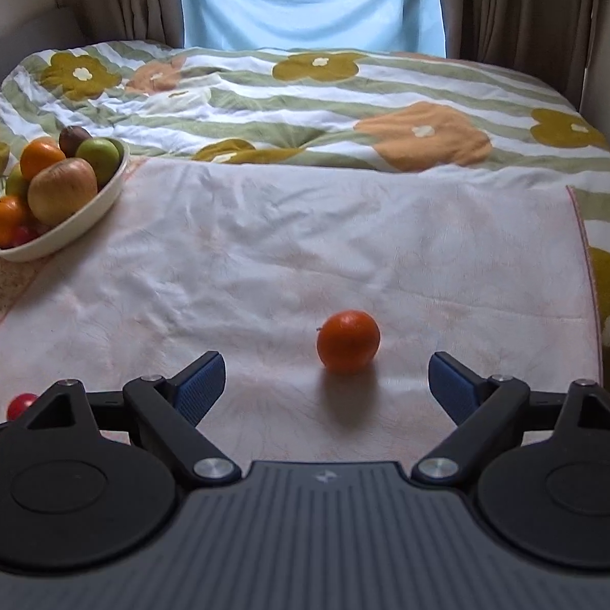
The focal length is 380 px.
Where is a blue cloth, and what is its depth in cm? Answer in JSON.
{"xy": [369, 1], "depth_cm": 125.8}
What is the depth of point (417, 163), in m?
0.700
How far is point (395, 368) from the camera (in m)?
0.219
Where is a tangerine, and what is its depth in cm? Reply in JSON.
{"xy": [41, 153], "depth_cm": 30.9}
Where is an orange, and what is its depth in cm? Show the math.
Location: (349, 334)
Edges: (316, 341), (379, 341)
Size in pixels = 379 - 316 = 63 px
Actual size ≈ 3.5 cm
Distance = focal length · actual size / size in pixels = 380 · 3.5 / 63 = 21.1 cm
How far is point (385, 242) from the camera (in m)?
0.290
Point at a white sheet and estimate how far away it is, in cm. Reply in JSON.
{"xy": [235, 260], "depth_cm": 28.6}
